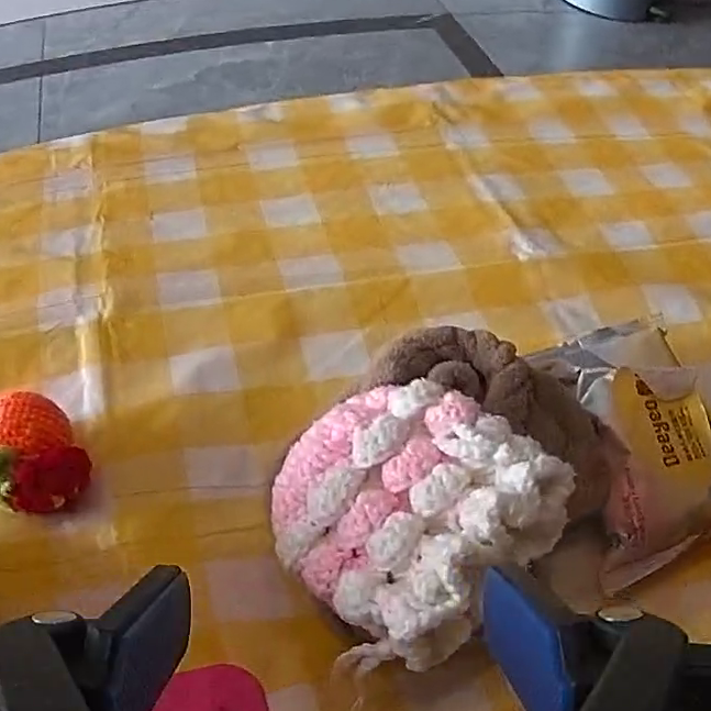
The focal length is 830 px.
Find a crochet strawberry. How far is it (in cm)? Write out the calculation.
Pixel: (35, 467)
Opposite edges: (34, 391), (34, 512)
Size in pixels = 512 - 391 = 121 px
Physical size ~ 4.8 cm
Depth = focal length * physical size / size in pixels = 830 * 4.8 / 121 = 32.9 cm
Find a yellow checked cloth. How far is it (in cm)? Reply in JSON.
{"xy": [195, 279], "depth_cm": 40.4}
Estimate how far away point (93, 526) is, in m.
0.318
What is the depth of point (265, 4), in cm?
144.6
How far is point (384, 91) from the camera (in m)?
0.529
